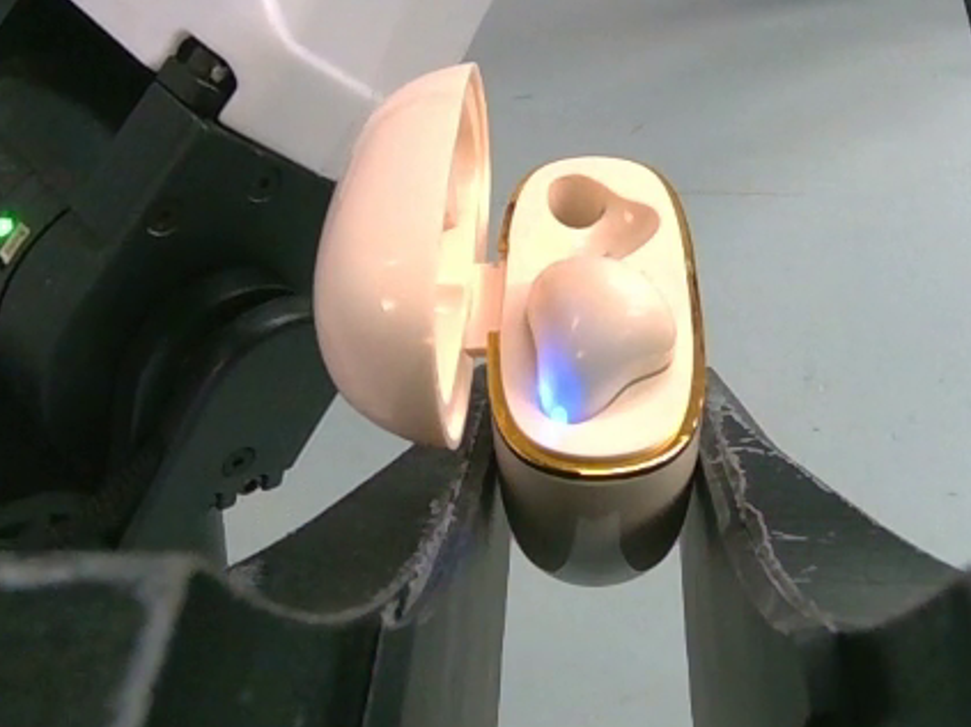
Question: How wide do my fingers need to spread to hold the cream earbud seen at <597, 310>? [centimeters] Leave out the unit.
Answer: 1.5

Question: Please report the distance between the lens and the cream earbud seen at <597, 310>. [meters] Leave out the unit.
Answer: 0.099

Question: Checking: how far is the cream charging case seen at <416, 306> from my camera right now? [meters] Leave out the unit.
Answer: 0.091

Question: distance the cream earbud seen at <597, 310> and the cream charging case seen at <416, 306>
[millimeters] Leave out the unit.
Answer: 19

